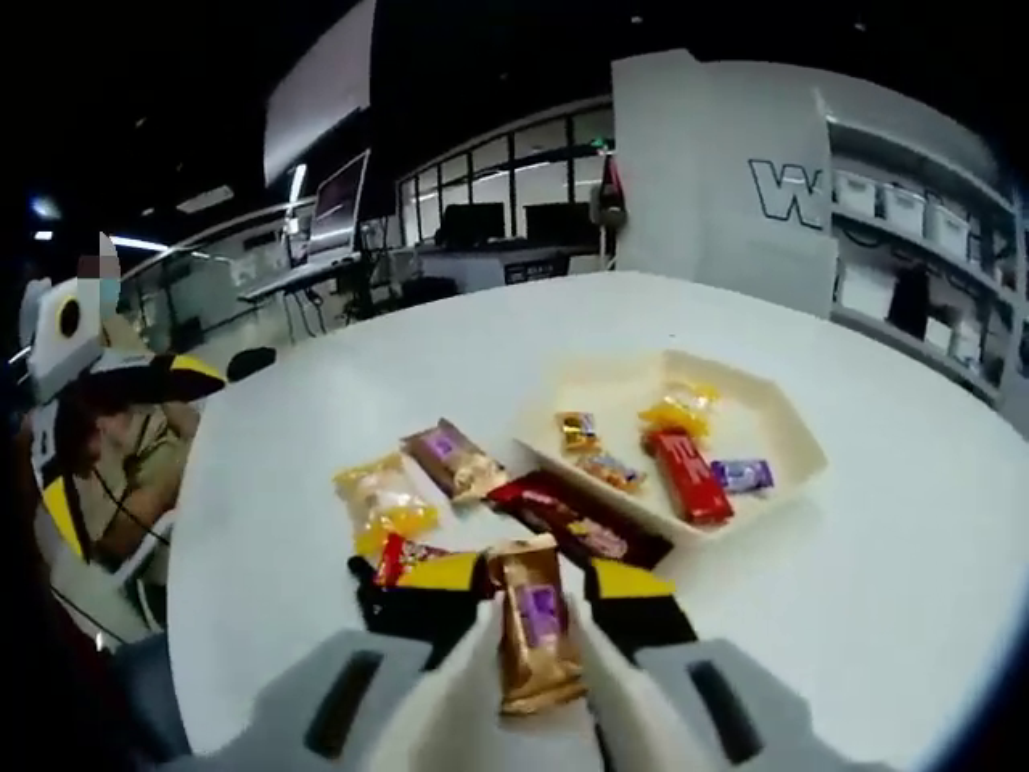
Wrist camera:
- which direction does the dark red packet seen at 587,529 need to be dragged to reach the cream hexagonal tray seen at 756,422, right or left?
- right
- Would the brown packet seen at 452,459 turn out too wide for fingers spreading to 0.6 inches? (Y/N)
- Y
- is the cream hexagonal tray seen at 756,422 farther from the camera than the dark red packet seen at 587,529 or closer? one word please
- farther
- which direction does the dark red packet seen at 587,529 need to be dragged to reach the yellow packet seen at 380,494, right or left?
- left
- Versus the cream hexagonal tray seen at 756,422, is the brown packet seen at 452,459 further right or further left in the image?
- left
